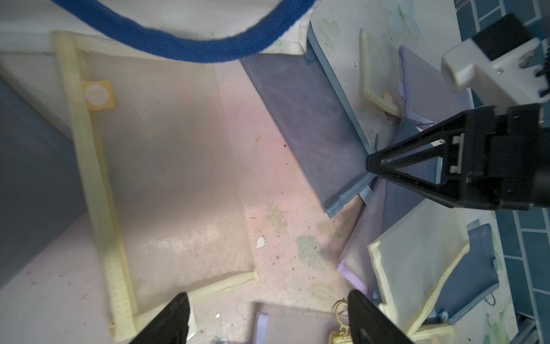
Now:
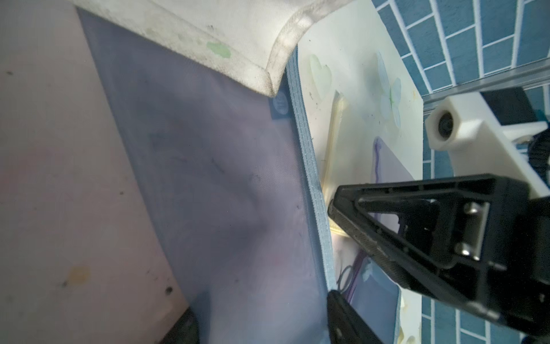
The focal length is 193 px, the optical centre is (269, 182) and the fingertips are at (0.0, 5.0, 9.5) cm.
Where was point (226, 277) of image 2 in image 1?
[305, 142]
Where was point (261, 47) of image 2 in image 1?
[294, 32]
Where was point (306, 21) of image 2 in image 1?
[311, 10]
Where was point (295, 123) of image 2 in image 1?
[320, 63]
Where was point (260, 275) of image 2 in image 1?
[321, 141]
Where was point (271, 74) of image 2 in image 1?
[301, 43]
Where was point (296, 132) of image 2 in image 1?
[321, 67]
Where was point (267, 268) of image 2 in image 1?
[327, 141]
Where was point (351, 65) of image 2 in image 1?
[353, 10]
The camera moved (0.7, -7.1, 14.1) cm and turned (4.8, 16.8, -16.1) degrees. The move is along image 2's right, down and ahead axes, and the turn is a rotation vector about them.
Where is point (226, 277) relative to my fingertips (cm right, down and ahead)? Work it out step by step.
In image 1: (305, 142)
Lens distortion: small, but non-square pixels can throw off triangulation
Depth ≈ 10.0 cm
Right of the camera ≈ -2.2 cm
Down from the camera ≈ 4.6 cm
From the fingertips = (right, down, depth) - fingertips = (-2.2, 4.6, 10.0) - (0.0, 5.0, 9.5) = (-2.2, -0.4, 0.5) cm
Between the fingers? maybe
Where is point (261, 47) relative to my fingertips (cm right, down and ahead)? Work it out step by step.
In image 1: (294, 32)
Lens distortion: small, but non-square pixels can throw off triangulation
Depth ≈ 11.6 cm
Right of the camera ≈ -0.5 cm
Down from the camera ≈ -7.6 cm
From the fingertips = (right, down, depth) - fingertips = (-0.5, -7.6, 11.6) - (0.0, 5.0, 9.5) = (-0.5, -12.6, 2.1) cm
Between the fingers? no
